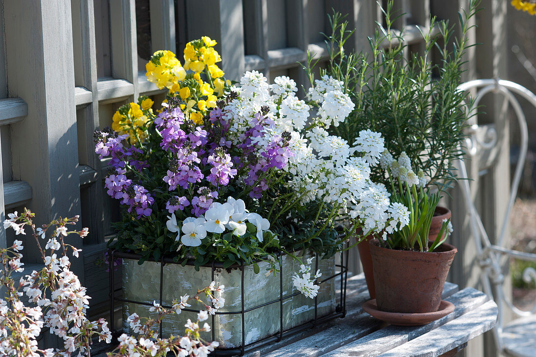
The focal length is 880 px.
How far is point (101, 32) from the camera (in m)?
1.375
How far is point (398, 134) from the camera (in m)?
1.441
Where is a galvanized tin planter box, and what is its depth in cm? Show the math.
Pixel: (242, 298)
Opposite edges: (116, 293), (344, 304)
Apparent size = √((344 − 116)² + (304 − 293)²) = 228 px
True size ≈ 32.0 cm
Distance from the camera = focal length × true size / apparent size = 880 × 32.0 / 228 = 123.5 cm
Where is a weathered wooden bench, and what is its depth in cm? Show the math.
Pixel: (387, 335)
Opposite edges: (98, 354), (497, 312)
Apparent size = √((497 − 98)² + (354 − 312)²) = 401 px
True size ≈ 60.0 cm
Distance from the camera = focal length × true size / apparent size = 880 × 60.0 / 401 = 131.7 cm
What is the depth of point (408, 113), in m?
1.449
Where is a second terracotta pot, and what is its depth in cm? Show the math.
Pixel: (410, 278)
Opposite edges: (374, 282), (448, 272)
Apparent size = √((448 − 374)² + (282 − 272)²) = 75 px
True size ≈ 11.1 cm
Distance from the camera = focal length × true size / apparent size = 880 × 11.1 / 75 = 130.2 cm
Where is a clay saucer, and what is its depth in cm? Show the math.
Pixel: (408, 316)
Opposite edges: (363, 309), (451, 311)
Apparent size = √((451 − 363)² + (311 − 309)²) = 88 px
True size ≈ 13.3 cm
Distance from the camera = focal length × true size / apparent size = 880 × 13.3 / 88 = 133.0 cm
